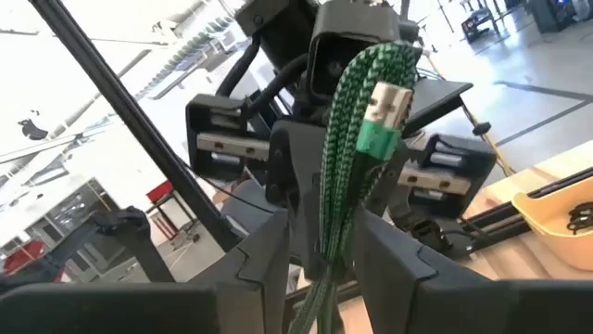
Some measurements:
> Please report the distance between the lens and the spot at pixel (166, 214). I need it in feet. Answer in a sentence.
I'd estimate 16 feet.
> What's the z-distance of the spot at pixel (505, 92) from the camera (feet)? Answer in a sentence.
It's about 11 feet away.
> Judging from the image, how far is the spot at pixel (29, 115) from the spot at pixel (294, 86) (feet)? Tell me briefly.
Best guess: 16 feet.
> Who is nearer to the camera, the spot at pixel (379, 301) or the spot at pixel (29, 115)? Answer in a sentence.
The spot at pixel (379, 301) is closest.
> The spot at pixel (46, 79) closer than the spot at pixel (283, 152)? Reply YES or NO.
NO
